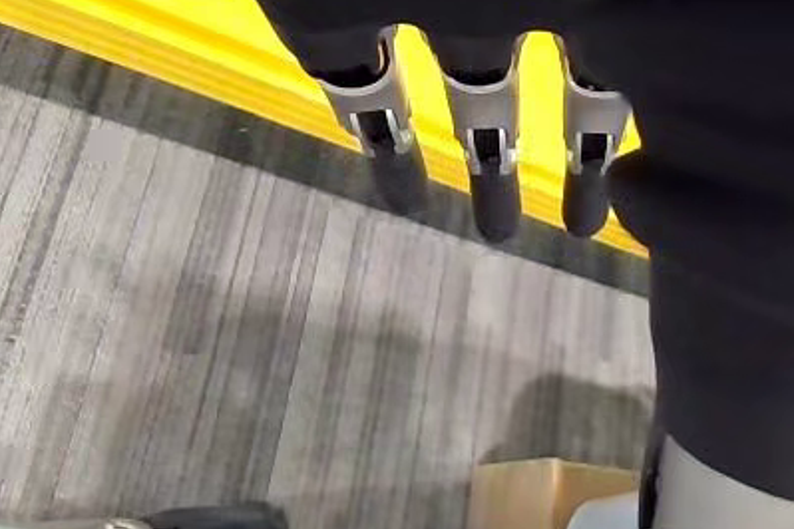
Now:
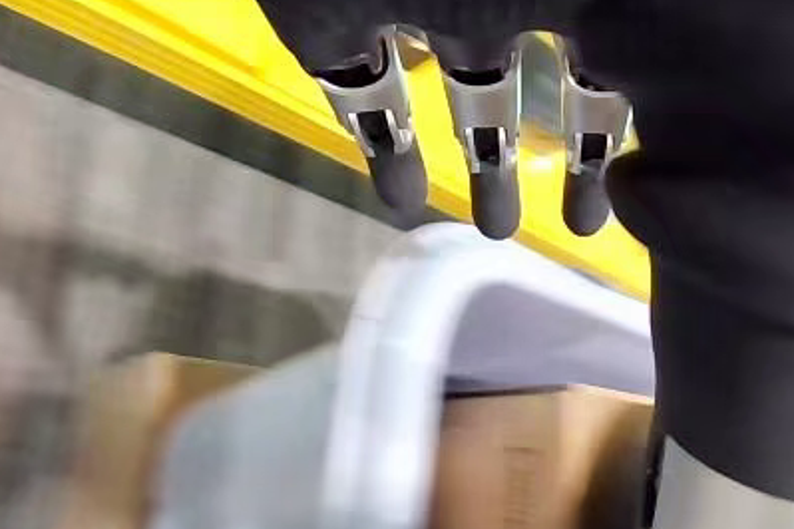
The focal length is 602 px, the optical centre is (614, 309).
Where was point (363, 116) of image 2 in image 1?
on the gripper
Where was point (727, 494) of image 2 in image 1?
on the gripper
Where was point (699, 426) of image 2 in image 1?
on the gripper
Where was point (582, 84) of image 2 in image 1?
on the gripper
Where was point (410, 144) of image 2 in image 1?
on the gripper
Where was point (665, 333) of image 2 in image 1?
on the gripper
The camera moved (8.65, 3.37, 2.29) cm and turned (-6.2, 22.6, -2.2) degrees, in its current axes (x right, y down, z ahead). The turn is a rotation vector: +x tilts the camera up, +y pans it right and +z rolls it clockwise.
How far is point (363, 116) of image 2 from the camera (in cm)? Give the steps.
Match in image 1: it moves with the camera, so can't triangulate
Estimated depth ≈ 14.2 cm
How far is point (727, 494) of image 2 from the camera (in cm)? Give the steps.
Match in image 1: it moves with the camera, so can't triangulate
Estimated depth ≈ 8.8 cm
